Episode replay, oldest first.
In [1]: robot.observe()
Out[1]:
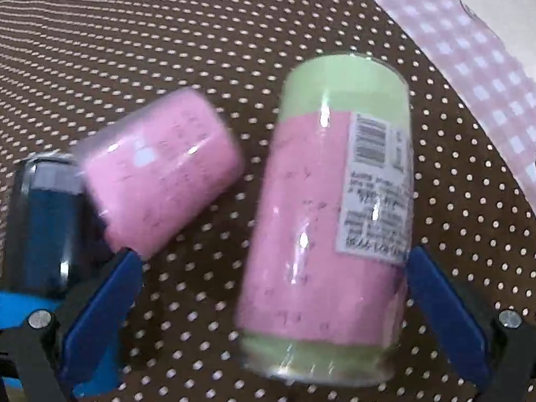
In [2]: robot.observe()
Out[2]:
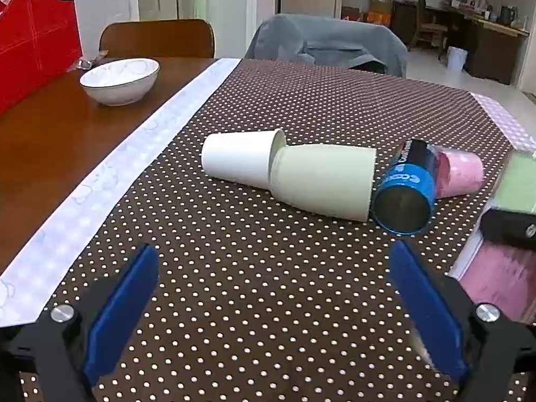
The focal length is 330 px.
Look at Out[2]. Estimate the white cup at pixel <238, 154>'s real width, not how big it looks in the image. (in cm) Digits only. 5.9
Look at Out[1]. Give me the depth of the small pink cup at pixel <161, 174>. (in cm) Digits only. 12.4
